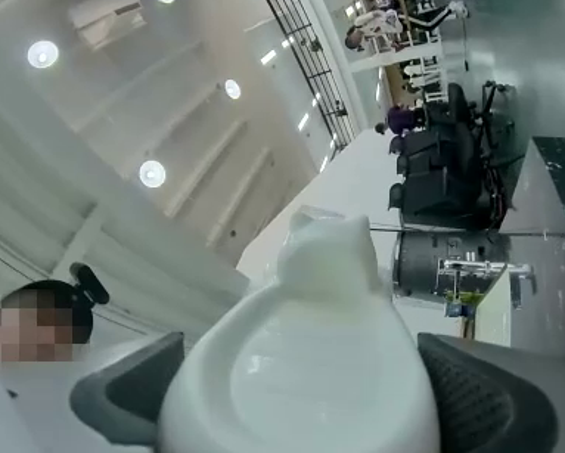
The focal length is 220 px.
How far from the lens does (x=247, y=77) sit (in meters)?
6.058

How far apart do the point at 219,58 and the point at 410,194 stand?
664.6cm

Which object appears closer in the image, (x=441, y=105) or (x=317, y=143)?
(x=441, y=105)

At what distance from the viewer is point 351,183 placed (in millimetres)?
3489

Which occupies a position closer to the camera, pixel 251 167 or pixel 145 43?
pixel 145 43

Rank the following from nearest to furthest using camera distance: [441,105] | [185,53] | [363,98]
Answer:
[441,105], [185,53], [363,98]

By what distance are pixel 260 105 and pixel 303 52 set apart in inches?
84.68

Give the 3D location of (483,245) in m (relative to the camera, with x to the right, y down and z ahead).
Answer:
(1.604, 0.152, 1.413)

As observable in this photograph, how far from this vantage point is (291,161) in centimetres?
834.5

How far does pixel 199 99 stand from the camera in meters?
5.538

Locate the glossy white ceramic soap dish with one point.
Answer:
(313, 351)

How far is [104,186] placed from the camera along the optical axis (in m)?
1.230

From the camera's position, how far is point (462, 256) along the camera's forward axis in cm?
149.0

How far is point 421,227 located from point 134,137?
18.369 feet

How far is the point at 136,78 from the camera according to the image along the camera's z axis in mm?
4031

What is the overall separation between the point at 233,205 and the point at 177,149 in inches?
89.72

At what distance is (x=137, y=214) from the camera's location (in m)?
1.441

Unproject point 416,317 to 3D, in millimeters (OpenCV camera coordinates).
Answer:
(974, 668, 1403)
